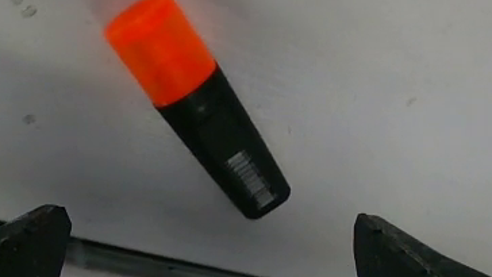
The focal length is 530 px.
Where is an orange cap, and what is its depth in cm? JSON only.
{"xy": [154, 39], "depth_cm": 17.5}
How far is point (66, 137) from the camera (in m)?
0.20
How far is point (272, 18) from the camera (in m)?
0.20
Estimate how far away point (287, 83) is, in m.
0.21
